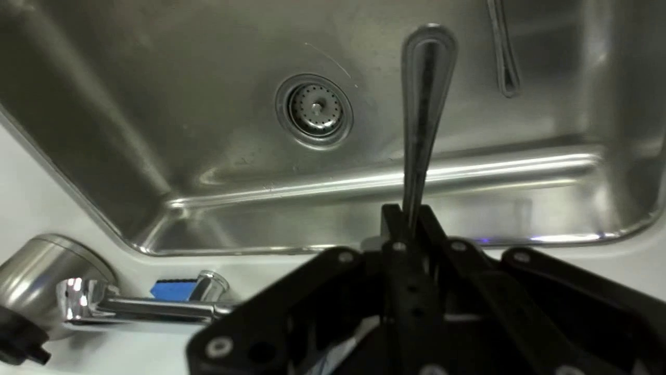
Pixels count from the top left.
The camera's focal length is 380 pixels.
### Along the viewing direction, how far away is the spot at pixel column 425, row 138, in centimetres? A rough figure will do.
That's 15 centimetres.

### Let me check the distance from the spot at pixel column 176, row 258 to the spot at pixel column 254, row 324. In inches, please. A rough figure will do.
~22 inches

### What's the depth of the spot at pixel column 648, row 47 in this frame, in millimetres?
The spot at pixel column 648, row 47 sits about 311 millimetres away.

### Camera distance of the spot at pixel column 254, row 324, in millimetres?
91 millimetres or so.

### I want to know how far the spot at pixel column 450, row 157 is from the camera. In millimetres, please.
Around 498 millimetres.

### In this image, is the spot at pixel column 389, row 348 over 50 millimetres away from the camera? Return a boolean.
True

